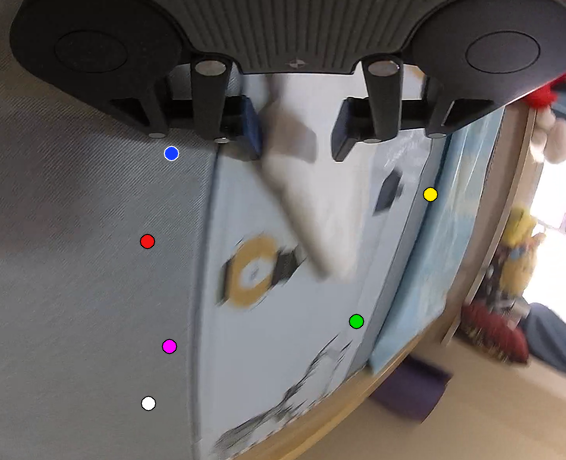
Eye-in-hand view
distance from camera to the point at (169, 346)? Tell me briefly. Maybe 0.182 meters.
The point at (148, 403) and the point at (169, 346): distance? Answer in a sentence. My estimate is 0.062 meters.
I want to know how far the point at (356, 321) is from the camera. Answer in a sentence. It's 0.422 meters away.
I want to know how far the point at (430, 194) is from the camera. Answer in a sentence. I'd estimate 0.453 meters.
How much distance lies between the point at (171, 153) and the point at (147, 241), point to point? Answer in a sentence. That's roughly 0.048 meters.
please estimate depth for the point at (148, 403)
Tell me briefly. 0.185 meters.
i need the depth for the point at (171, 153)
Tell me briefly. Close to 0.136 meters.
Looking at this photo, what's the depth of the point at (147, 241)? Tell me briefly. 0.145 meters, roughly.
